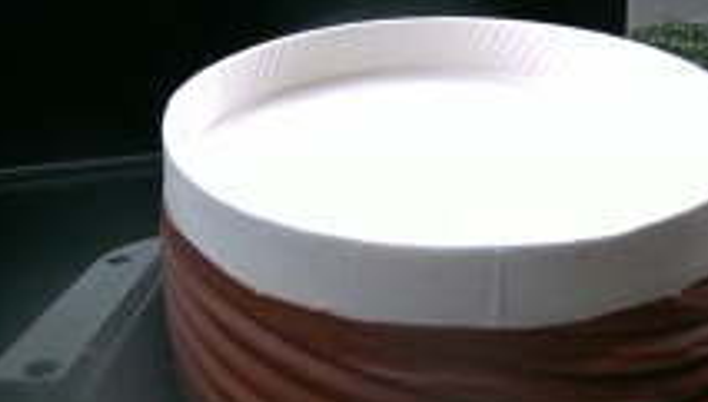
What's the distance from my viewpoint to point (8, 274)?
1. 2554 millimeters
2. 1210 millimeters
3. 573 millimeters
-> 2
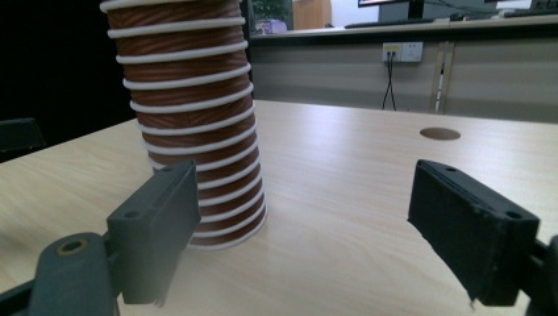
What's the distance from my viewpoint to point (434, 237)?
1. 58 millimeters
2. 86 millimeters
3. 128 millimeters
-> 2
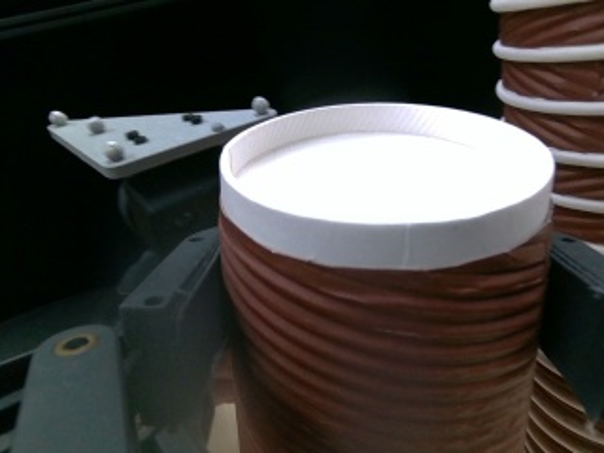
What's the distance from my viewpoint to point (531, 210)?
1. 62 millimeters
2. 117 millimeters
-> 1
